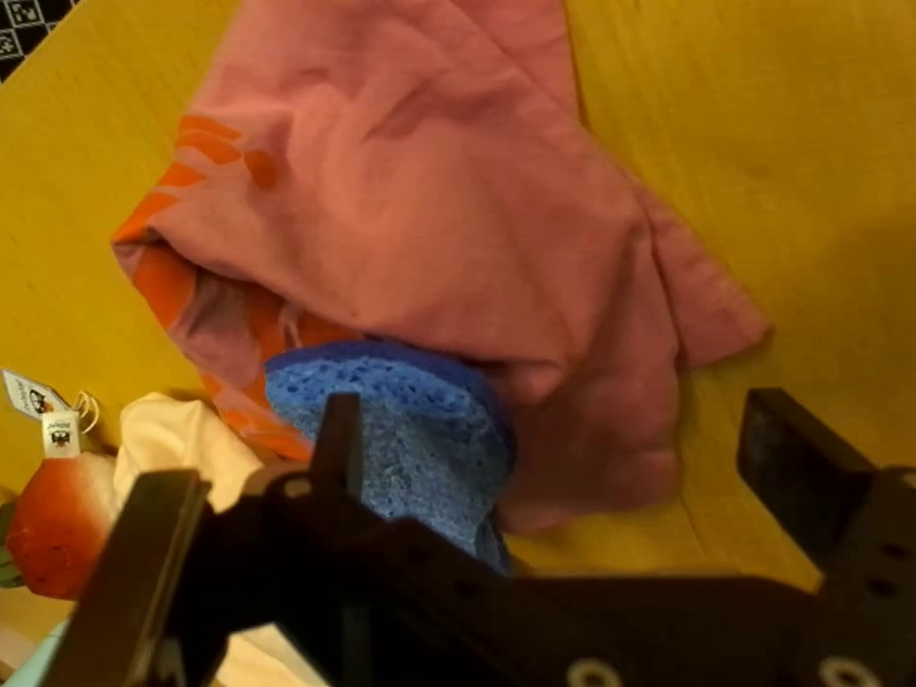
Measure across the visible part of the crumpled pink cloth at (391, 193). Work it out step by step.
Actual span: about 18.7 cm
Endpoints: (199, 89), (705, 364)
Span in pixels = sqrt((705 - 199)^2 + (364 - 89)^2) = 576 px
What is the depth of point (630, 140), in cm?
20.9
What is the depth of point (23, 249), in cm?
34.9
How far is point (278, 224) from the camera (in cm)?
19.7
